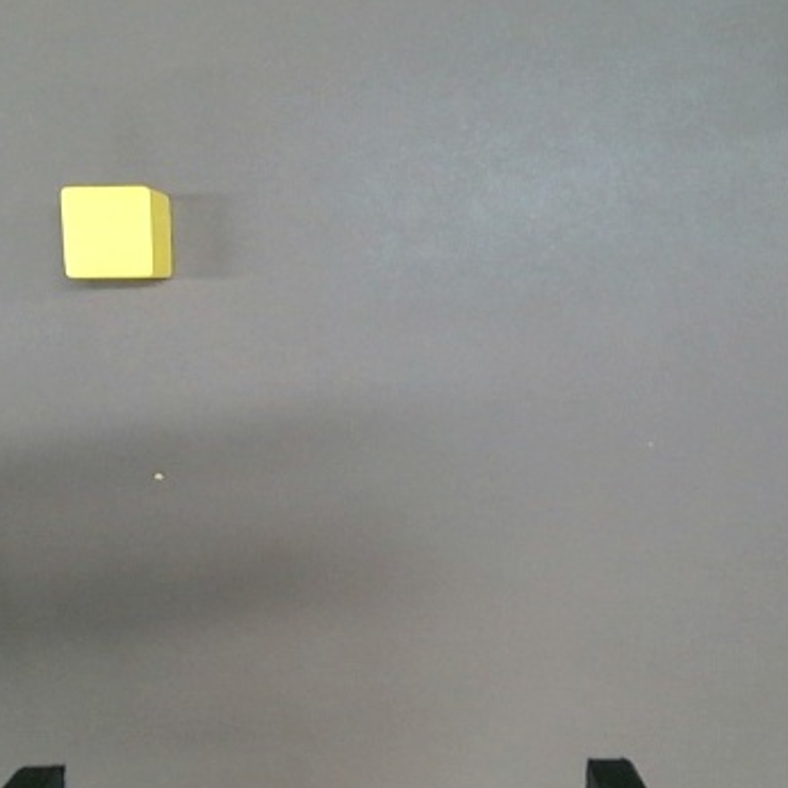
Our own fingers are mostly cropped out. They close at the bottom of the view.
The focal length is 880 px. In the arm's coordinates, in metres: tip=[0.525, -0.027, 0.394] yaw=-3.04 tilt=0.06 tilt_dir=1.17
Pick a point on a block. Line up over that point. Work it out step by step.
Block: pixel (115, 233)
Spot straight below the gripper: (381, 442)
Offset right in the image ≈ -0.145 m
Offset up in the image ≈ 0.127 m
Image right, in the arm's axes = (cos(yaw), sin(yaw)) = (cos(-3.04), sin(-3.04)) = (-0.995, -0.101)
Image up, in the arm's axes = (-sin(yaw), cos(yaw)) = (0.101, -0.995)
Move = offset right × image right + offset up × image up = -0.145 × (-0.995, -0.101) + 0.127 × (0.101, -0.995) = (0.157, -0.112) m
Target = tip + move = (0.525, -0.027) + (0.157, -0.112) = (0.682, -0.139) m
Distance to move = √(0.157² + (-0.112)²) = 0.193 m
Already lined up (within 0.02 m)? 0.193 ≥ 0.02, so no
